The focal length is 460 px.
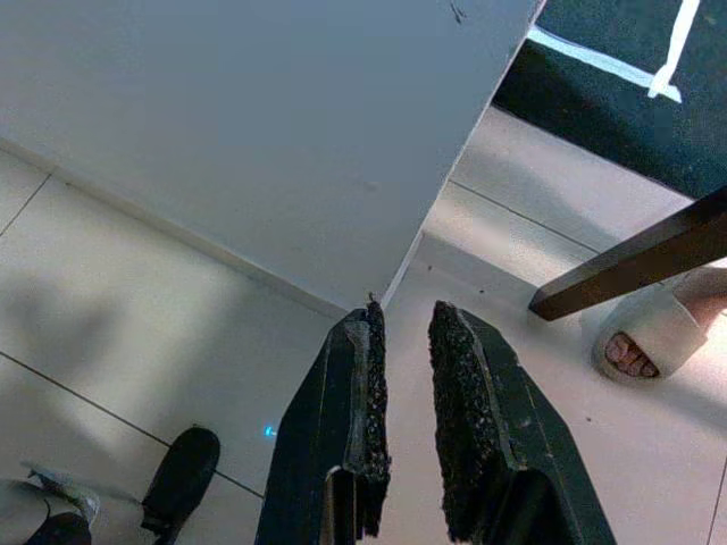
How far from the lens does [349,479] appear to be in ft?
0.218

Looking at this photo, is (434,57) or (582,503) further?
(434,57)

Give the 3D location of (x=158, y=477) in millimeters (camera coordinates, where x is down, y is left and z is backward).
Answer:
(284, 272, -614)

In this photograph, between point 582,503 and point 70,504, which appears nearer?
point 582,503

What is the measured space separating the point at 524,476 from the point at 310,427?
0.108ft

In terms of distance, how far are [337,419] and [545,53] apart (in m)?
0.999

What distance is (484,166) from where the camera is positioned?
825 mm

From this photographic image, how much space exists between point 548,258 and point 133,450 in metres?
0.711

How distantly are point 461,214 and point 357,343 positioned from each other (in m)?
0.730

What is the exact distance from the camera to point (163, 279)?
720mm

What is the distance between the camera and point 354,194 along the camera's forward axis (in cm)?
40.6

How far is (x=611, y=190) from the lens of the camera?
82.1 centimetres

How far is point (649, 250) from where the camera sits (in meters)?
0.471

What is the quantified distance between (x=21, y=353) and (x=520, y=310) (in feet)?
2.540

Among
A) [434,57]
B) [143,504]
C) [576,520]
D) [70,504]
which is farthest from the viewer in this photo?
[143,504]

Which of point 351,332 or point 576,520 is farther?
point 351,332

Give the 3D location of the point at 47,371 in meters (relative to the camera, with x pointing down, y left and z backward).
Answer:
(0.156, 0.463, -0.675)

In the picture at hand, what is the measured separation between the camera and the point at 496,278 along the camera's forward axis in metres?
0.758

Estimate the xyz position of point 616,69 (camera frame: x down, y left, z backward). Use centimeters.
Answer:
(-38.7, -50.4, -89.0)

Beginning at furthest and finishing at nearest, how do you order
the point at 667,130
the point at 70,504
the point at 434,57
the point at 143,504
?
1. the point at 667,130
2. the point at 143,504
3. the point at 70,504
4. the point at 434,57

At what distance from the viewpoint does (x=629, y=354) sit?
0.702 meters

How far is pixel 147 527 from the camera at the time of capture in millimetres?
567

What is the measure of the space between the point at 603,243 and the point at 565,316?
7.35 inches
